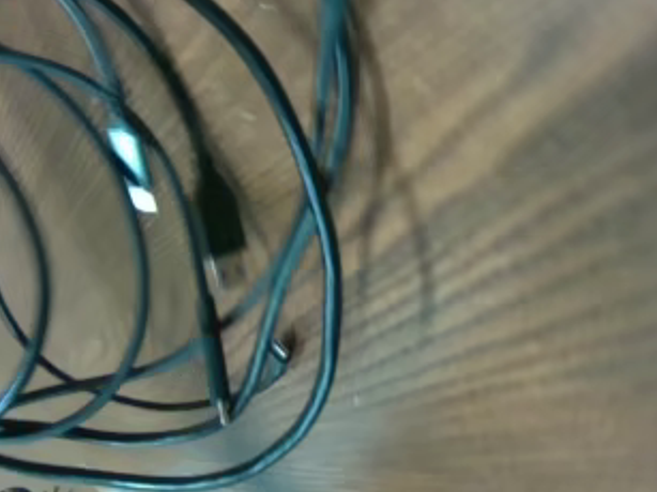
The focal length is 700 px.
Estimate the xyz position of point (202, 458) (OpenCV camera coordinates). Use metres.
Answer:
(-0.092, 0.157, 0.509)

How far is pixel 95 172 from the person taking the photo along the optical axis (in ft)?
1.09

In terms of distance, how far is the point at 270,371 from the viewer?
12.72 inches

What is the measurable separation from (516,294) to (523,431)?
57 millimetres

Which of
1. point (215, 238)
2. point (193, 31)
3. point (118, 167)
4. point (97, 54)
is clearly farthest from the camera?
point (118, 167)

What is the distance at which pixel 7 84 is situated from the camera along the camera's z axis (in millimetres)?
347

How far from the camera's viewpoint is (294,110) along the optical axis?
20.1cm

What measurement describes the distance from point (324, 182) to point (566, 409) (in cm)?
9.7

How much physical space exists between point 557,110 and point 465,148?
0.092 feet

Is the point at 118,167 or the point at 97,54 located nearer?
the point at 97,54

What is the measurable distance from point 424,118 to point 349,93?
2.4 centimetres

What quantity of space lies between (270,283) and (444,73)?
0.448 ft

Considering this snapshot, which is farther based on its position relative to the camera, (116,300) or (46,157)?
(116,300)

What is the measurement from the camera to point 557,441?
20.7 cm

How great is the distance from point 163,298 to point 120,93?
129 mm

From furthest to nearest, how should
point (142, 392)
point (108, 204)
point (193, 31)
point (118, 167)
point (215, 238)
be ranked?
point (142, 392), point (108, 204), point (118, 167), point (215, 238), point (193, 31)

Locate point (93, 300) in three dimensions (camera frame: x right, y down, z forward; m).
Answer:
(-0.154, 0.036, 0.460)

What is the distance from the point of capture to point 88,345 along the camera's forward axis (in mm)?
536

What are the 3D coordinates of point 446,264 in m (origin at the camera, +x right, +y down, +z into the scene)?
(0.034, 0.005, 0.196)

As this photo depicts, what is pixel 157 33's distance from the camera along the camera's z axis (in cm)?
23.0

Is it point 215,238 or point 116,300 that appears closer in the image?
point 215,238

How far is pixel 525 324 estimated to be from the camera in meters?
0.19

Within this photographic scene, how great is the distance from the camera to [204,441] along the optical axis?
477 mm
